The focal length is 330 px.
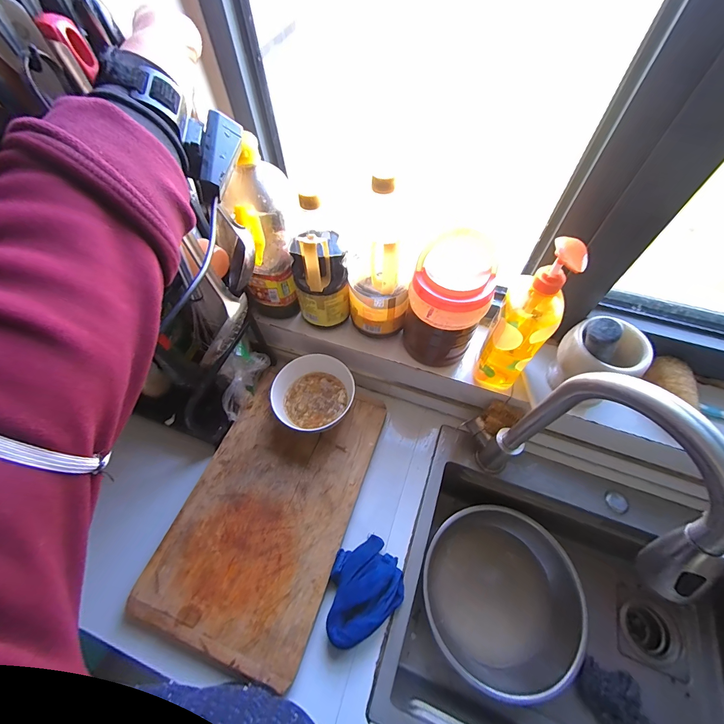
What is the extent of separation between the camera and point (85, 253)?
0.178 meters

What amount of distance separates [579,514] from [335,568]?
1.533 feet

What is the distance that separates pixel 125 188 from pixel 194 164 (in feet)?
0.353

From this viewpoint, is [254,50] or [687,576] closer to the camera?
[687,576]

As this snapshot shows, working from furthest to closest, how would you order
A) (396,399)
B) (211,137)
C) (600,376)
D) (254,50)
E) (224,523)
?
(396,399) → (224,523) → (254,50) → (600,376) → (211,137)

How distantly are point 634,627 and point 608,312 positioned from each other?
0.680 metres

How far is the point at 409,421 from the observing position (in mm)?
689

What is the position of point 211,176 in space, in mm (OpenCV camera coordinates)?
(-127, -157, 277)

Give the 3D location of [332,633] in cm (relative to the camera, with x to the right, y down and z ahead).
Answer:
(-4.2, 38.9, 46.7)

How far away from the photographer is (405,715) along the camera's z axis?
1.461 feet

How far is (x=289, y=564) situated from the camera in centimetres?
52.2

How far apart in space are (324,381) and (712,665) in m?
0.895

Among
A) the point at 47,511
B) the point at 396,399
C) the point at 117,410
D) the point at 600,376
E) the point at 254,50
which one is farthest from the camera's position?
the point at 396,399

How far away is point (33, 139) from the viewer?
6.78 inches

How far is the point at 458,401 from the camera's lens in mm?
634

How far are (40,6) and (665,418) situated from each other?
1.884 feet

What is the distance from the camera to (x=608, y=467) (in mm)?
596

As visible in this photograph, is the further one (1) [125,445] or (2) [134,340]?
(1) [125,445]

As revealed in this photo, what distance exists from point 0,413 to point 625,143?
0.561 metres

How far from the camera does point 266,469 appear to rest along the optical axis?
0.600 meters

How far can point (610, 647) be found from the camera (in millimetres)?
635

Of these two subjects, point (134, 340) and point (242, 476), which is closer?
point (134, 340)

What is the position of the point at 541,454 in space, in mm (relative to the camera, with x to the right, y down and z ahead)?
(344, 177, 628)
